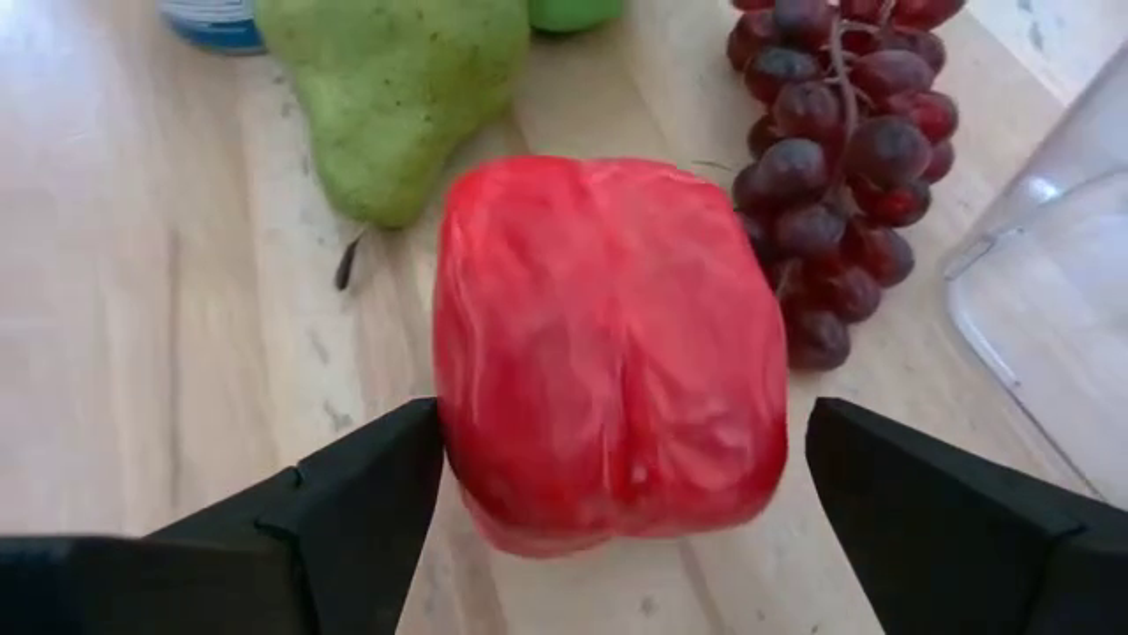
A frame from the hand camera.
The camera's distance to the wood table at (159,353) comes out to 6.4 inches.
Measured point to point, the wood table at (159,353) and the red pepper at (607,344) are 5.6 inches apart.
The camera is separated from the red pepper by 3.8 inches.
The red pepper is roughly 2.4 inches across.
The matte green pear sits 6.0 inches from the camera.
